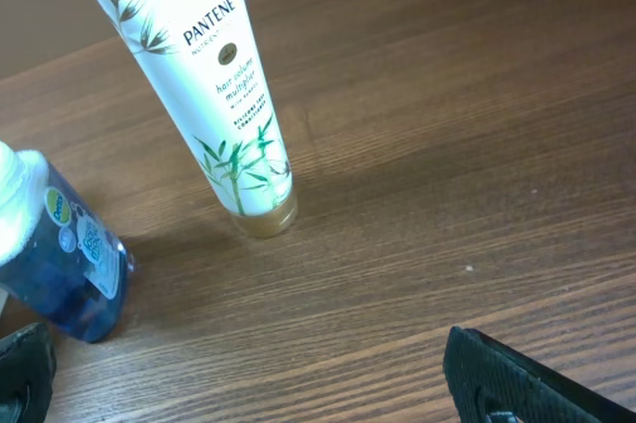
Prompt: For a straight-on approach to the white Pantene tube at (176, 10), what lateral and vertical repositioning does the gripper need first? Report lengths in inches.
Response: 1.3 inches left, 2.8 inches up

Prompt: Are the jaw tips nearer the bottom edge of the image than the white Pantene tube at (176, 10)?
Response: yes

